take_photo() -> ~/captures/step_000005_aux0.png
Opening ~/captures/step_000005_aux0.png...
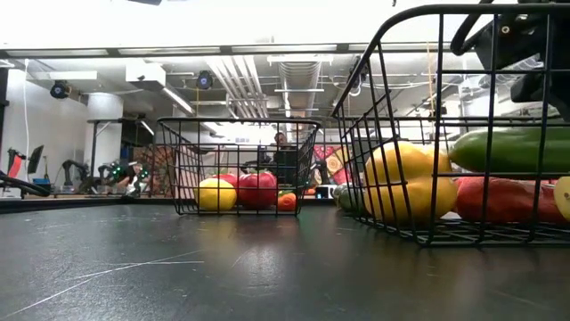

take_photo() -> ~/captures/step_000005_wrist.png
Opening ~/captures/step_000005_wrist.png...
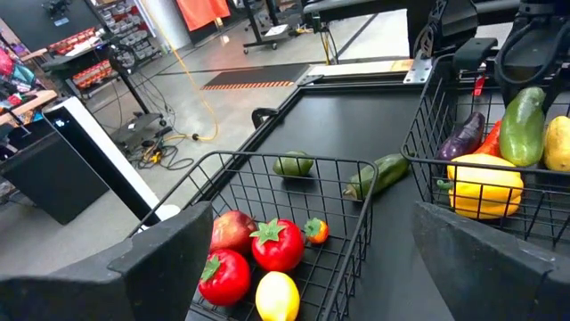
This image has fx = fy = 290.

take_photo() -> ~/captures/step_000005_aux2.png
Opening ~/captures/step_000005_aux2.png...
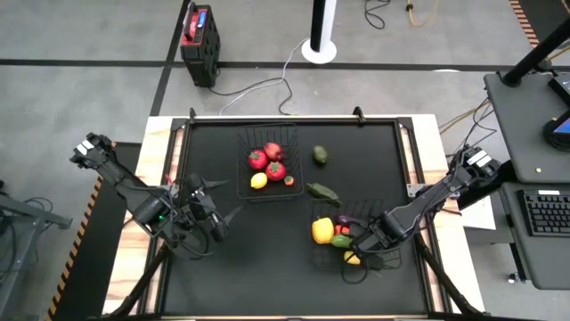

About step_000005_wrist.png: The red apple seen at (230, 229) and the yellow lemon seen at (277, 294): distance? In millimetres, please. The distance of the red apple seen at (230, 229) from the yellow lemon seen at (277, 294) is about 120 mm.
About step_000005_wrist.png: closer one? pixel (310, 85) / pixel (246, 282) Pixel (310, 85) and pixel (246, 282) differ in depth, and the closer of them is pixel (246, 282).
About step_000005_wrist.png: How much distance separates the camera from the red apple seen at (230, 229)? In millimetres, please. From where the picture was taken, the red apple seen at (230, 229) is about 409 mm away.
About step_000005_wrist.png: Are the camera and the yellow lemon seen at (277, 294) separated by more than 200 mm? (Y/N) Y
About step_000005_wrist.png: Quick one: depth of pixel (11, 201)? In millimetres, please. The z-distance from the camera to pixel (11, 201) is 2918 mm.
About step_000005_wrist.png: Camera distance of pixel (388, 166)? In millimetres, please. The depth of pixel (388, 166) is 462 mm.
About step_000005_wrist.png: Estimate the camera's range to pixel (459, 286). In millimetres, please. The distance from the camera to pixel (459, 286) comes out to 81 mm.
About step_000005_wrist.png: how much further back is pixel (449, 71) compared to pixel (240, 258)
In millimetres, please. The depth of pixel (449, 71) exceeds that of pixel (240, 258) by 218 mm.
